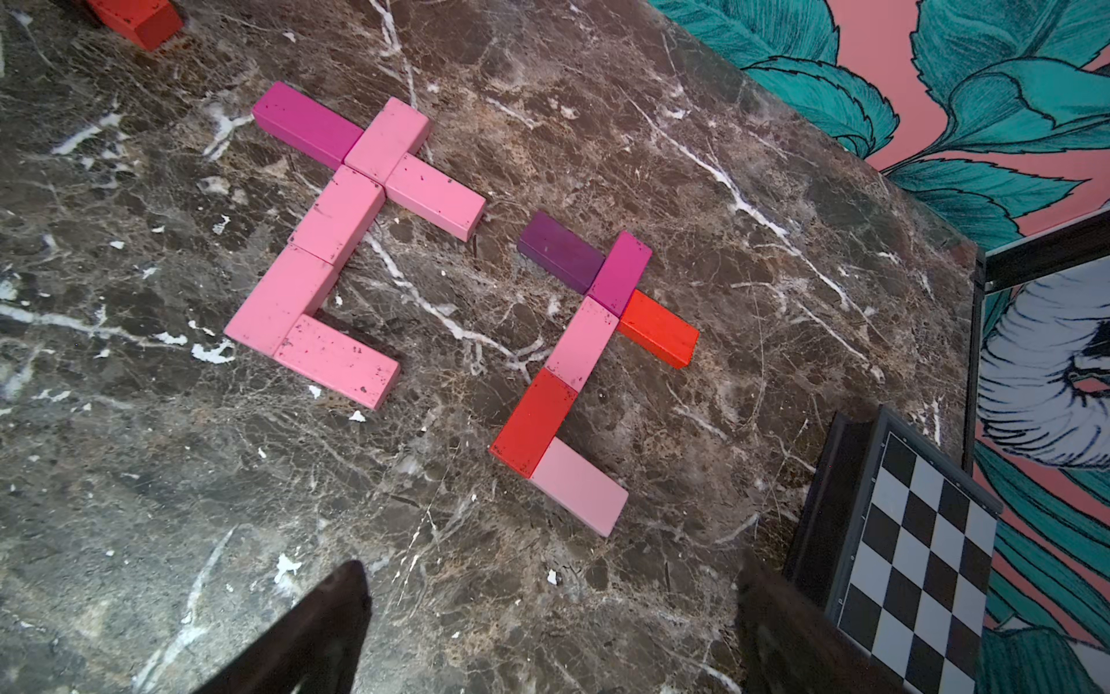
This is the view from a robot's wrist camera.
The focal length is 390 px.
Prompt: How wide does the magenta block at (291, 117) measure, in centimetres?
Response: 3.2

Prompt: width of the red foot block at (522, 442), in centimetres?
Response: 2.9

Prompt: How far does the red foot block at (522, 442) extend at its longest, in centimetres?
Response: 5.9

